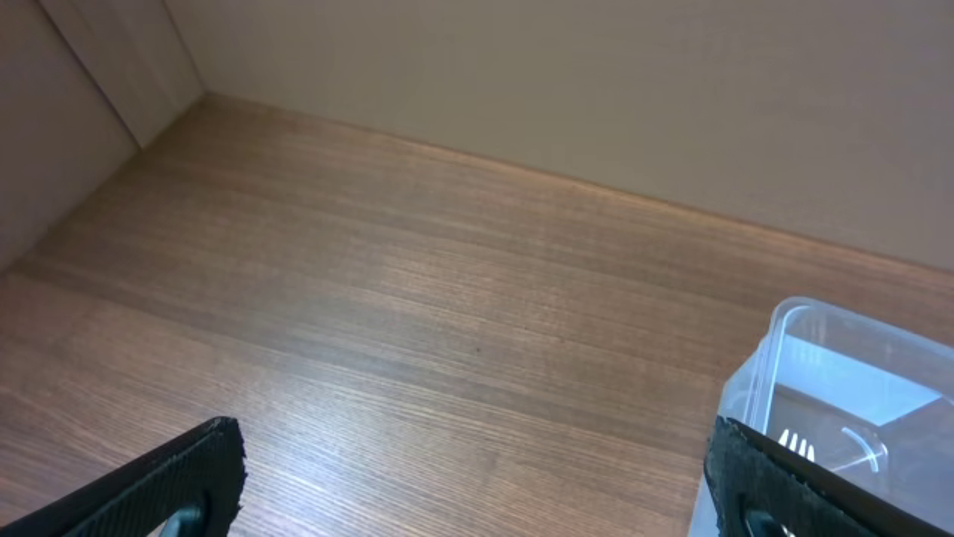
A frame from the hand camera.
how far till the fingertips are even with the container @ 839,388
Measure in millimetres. 191 mm.
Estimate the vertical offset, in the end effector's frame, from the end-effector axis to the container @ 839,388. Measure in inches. 5.8 in down.
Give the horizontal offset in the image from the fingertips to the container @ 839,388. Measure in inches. 9.8 in to the right.
